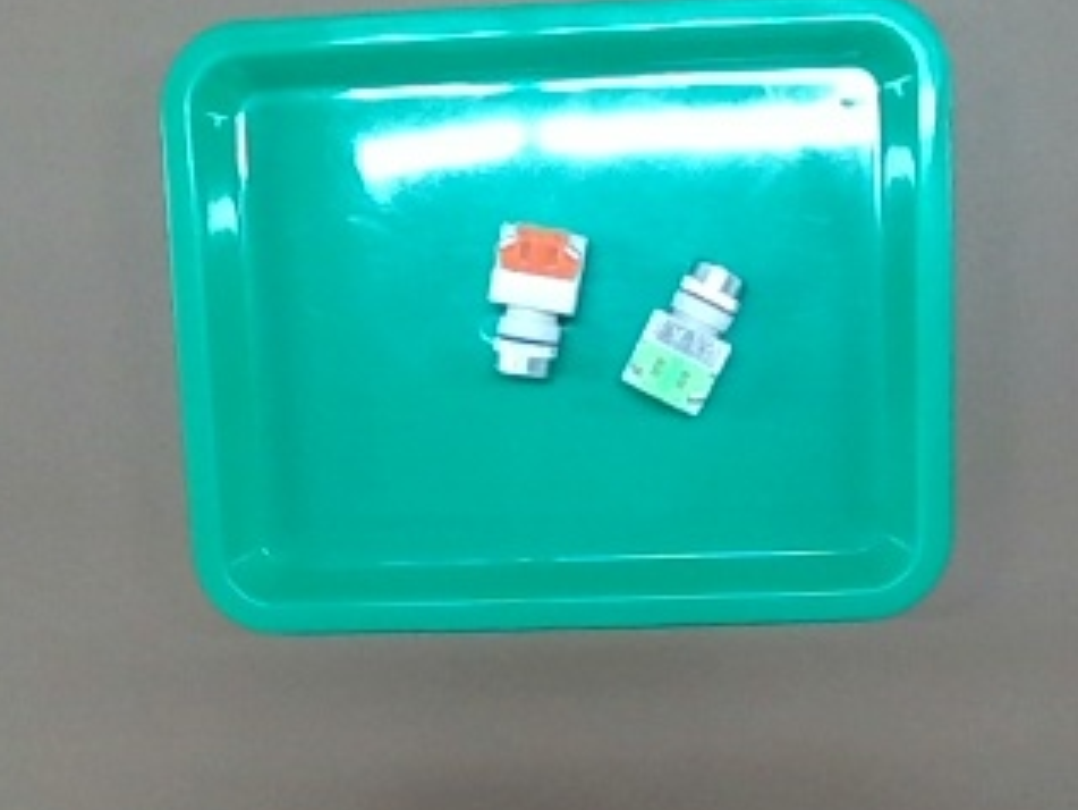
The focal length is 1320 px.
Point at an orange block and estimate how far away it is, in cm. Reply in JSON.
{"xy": [535, 297], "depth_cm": 55.4}
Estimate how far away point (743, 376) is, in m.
0.585
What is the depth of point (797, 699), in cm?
60.2
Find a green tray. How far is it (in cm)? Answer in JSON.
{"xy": [351, 481], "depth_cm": 60.1}
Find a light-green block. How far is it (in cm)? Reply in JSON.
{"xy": [675, 345], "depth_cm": 55.7}
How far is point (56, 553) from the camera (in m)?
0.611
